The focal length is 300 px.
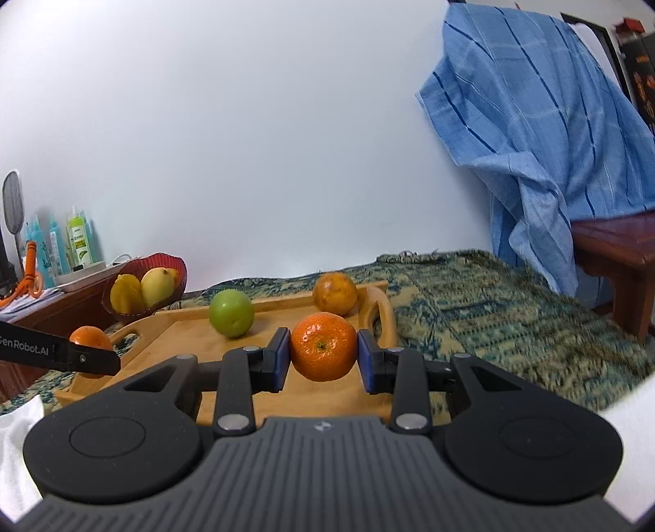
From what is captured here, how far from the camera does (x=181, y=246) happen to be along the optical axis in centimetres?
80.4

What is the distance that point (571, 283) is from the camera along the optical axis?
0.446 m

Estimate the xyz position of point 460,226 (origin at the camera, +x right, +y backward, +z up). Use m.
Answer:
(0.353, -0.734, 0.090)

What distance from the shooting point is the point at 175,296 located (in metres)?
0.594

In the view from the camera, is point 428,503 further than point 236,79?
No

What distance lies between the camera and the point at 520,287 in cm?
37.1

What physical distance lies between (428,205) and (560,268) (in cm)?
36.8

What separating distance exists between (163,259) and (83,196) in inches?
19.66

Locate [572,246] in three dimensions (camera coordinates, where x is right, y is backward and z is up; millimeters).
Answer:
(472, -441, 29)

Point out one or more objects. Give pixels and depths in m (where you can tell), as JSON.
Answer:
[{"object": "wooden chair", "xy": [622, 254]}, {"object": "blue checked cloth", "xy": [532, 123], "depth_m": 0.515}]

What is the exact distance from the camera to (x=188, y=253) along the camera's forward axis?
807 millimetres

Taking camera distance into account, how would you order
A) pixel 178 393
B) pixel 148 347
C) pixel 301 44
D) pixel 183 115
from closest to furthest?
pixel 178 393 < pixel 148 347 < pixel 301 44 < pixel 183 115

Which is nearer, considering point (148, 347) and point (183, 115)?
point (148, 347)

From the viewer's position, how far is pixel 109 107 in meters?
0.726

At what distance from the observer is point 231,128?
2.377 feet

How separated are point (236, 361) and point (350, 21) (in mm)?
875

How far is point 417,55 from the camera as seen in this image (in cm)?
64.1

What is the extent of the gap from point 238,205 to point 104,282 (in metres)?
0.409
